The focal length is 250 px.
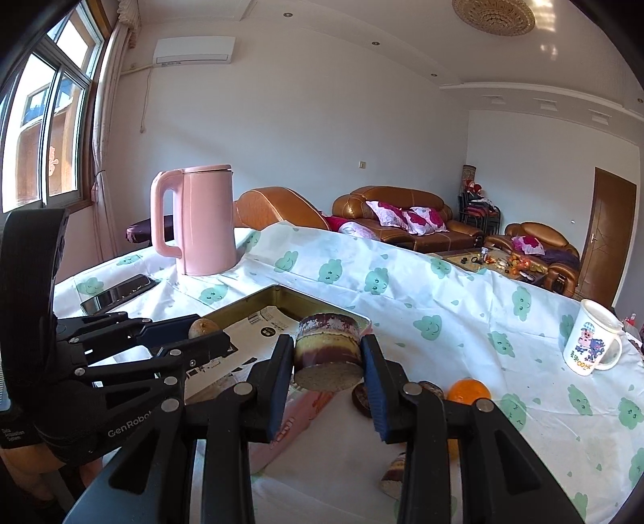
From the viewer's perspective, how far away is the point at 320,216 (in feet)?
4.624

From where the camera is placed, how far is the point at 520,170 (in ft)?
9.396

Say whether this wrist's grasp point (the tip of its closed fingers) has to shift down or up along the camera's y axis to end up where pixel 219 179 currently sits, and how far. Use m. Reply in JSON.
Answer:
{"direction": "up", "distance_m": 0.220}

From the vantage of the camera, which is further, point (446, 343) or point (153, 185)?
point (153, 185)

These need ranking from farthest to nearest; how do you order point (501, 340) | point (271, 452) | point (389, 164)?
point (389, 164), point (501, 340), point (271, 452)

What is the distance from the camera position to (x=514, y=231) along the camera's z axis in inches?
115.12

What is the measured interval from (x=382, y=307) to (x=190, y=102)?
8.202 feet

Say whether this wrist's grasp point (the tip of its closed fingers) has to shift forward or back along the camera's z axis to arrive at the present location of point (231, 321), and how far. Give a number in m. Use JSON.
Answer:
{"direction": "forward", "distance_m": 0.155}

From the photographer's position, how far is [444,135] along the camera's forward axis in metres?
3.278

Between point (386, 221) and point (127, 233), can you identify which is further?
point (386, 221)

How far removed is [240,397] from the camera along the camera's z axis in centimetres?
7.2

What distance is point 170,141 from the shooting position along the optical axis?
169.2 cm

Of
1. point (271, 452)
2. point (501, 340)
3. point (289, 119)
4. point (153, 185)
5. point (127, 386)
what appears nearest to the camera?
point (127, 386)

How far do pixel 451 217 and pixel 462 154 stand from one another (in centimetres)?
146.6

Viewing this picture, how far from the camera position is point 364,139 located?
268.2 centimetres

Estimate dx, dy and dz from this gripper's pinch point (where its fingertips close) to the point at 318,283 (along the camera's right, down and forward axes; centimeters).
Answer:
(-1.4, -2.7, 31.9)

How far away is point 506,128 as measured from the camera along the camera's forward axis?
112.05 inches

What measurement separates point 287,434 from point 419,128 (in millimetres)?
3951

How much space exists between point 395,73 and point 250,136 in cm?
227.9

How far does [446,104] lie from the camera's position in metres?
3.067

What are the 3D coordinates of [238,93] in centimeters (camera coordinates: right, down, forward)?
(-84.9, -180.2, 181.7)

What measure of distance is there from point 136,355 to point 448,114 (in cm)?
474.4

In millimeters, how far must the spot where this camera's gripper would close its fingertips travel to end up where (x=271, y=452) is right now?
102

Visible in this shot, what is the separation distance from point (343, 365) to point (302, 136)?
2.715m

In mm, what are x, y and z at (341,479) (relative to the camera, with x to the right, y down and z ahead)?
(13, 151, 139)

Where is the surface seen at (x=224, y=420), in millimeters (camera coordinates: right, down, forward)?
(-30, 42, 60)

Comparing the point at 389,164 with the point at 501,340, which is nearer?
the point at 501,340
